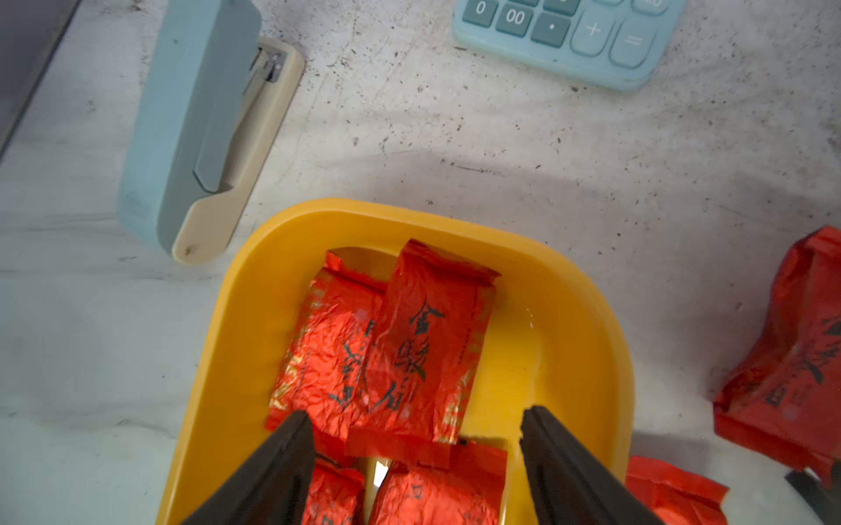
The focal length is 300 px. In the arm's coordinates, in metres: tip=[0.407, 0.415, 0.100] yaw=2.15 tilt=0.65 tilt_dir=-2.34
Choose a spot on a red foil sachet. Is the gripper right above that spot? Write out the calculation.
Red foil sachet: pixel (422, 496)
Spot straight below the gripper: (432, 388)
Offset right in the image ~ -0.007 m
Offset up in the image ~ -0.049 m
Image right, in the arm's axes = (cos(yaw), sin(yaw)) = (cos(2.15), sin(2.15)) = (-0.547, 0.837)
Image up, in the arm's axes = (-sin(yaw), cos(yaw)) = (-0.837, -0.547)
Move = offset right * image right + offset up * image up = -0.007 * (-0.547, 0.837) + (-0.049) * (-0.837, -0.547) = (0.045, 0.021) m
Target = tip + move = (0.407, 0.415) + (0.045, 0.021) = (0.452, 0.436) m
Length of the move = sqrt(0.045**2 + 0.021**2) = 0.050 m
Lined up (within 0.02 m)? 0.050 >= 0.02, so no
